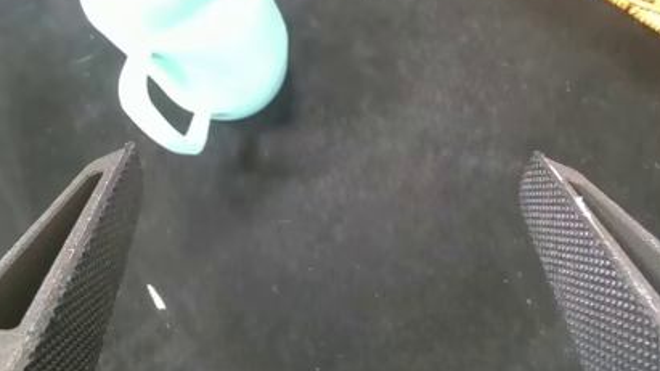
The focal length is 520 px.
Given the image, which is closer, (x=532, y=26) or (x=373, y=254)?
(x=373, y=254)

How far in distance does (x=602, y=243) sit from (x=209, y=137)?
229 mm

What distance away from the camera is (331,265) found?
0.255 meters

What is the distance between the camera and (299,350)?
245mm

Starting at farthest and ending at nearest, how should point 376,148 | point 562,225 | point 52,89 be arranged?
point 52,89 > point 376,148 > point 562,225

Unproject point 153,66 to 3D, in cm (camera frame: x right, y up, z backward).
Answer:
(-7.5, 5.1, -21.8)

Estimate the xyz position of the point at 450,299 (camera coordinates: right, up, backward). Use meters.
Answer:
(0.054, -0.052, -0.241)

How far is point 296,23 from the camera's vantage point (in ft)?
1.000

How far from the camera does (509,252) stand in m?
0.242

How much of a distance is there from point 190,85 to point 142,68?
3.8 cm

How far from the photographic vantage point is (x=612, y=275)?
0.313 ft

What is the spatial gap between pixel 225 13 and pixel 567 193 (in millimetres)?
158

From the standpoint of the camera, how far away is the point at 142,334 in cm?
26.2

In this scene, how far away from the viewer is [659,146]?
9.60 inches

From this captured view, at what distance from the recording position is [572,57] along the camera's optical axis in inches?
10.44

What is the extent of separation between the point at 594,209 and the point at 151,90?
0.266 meters

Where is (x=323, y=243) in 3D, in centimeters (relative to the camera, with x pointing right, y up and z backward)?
(-0.4, -2.9, -26.0)

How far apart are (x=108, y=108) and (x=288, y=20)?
122 mm

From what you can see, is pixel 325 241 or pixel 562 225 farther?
pixel 325 241

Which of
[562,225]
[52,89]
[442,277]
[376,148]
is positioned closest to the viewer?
[562,225]

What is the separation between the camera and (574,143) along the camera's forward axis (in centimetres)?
25.2

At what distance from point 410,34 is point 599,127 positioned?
105 millimetres
